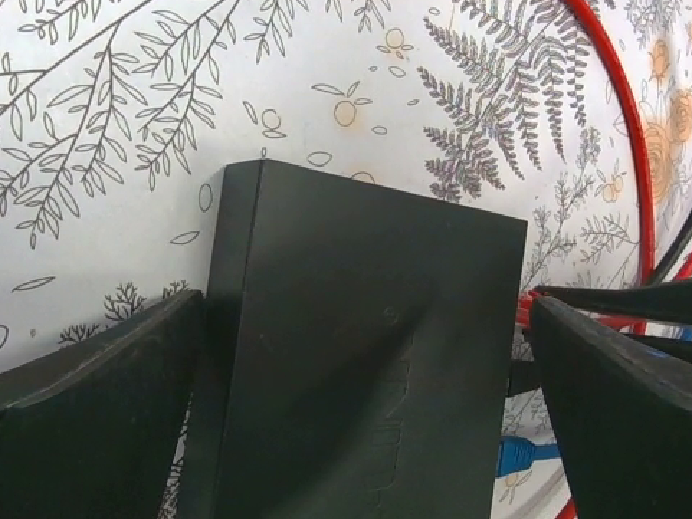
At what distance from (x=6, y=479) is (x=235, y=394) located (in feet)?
0.205

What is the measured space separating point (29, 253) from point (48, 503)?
0.069 metres

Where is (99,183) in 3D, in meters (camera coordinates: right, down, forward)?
(-0.060, -0.019, 0.139)

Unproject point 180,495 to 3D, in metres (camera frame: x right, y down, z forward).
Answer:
(-0.044, 0.062, 0.153)

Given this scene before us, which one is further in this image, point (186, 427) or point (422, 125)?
point (422, 125)

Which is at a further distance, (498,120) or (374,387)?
(498,120)

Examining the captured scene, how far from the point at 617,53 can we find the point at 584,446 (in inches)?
8.85

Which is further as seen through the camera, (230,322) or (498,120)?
(498,120)

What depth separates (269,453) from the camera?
141 mm

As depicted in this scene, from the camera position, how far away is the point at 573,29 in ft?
0.802

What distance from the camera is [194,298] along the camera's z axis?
0.147 metres

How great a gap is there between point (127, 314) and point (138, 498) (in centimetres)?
4.9

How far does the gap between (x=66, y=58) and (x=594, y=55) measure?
0.224 meters

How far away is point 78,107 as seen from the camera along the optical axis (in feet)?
0.444

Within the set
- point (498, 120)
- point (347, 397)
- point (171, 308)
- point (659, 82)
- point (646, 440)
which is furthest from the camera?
point (659, 82)

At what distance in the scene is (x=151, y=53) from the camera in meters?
0.144

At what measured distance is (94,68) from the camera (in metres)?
0.136

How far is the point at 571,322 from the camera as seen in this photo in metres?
0.120

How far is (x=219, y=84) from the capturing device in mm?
154

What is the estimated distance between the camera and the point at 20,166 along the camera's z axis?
0.426 feet

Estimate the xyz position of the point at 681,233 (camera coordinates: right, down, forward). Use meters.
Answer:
(0.179, -0.014, 0.291)

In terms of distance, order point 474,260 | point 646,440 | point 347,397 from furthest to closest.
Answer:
point 474,260
point 347,397
point 646,440

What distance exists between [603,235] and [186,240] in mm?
205
